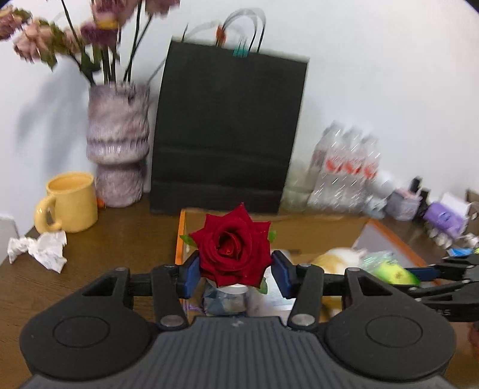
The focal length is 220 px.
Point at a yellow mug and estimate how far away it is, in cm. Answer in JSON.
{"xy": [70, 201], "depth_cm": 28.4}
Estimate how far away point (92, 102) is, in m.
0.309
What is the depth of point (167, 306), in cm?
6.7
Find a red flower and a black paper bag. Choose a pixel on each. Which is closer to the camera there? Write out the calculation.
Red flower: pixel (233, 245), depth ≈ 13.6 cm
Black paper bag: pixel (228, 112), depth ≈ 36.9 cm
Compare the depths: 13.6 < 36.9
Closer: red flower
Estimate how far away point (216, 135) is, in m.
0.381
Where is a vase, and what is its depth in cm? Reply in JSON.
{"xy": [119, 127], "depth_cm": 33.5}
